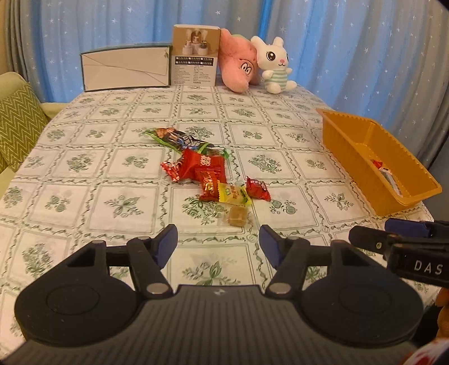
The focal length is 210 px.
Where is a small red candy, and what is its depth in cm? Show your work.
Location: (258, 188)
Edge pixels: (256, 199), (260, 181)
Size in the image = √((260 - 256)² + (199 - 181)²) = 18 px
Physical size ≈ 2.3 cm
Distance from the camera = focal length · physical size / size in the image = 210 · 2.3 / 18 = 26.8 cm
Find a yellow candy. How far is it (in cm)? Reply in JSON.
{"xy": [234, 194], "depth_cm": 25.1}
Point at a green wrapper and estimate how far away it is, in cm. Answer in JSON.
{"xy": [180, 139], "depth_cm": 32.0}
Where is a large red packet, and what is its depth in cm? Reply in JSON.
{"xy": [206, 166], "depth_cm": 26.9}
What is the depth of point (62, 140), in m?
0.318
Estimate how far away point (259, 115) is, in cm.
45.2
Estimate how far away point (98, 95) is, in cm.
48.3
